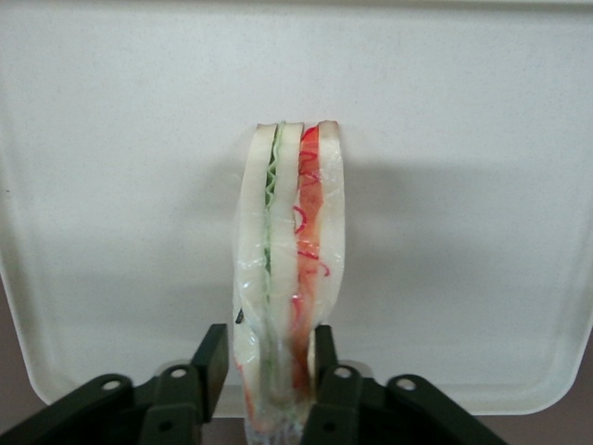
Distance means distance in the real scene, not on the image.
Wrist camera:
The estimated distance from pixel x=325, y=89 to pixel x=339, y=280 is 11 cm.
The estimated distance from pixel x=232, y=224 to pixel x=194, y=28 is 11 cm.
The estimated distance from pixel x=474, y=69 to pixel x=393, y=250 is 11 cm.
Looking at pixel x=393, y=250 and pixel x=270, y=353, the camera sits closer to pixel x=270, y=353.
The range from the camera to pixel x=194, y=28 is 18 cm.
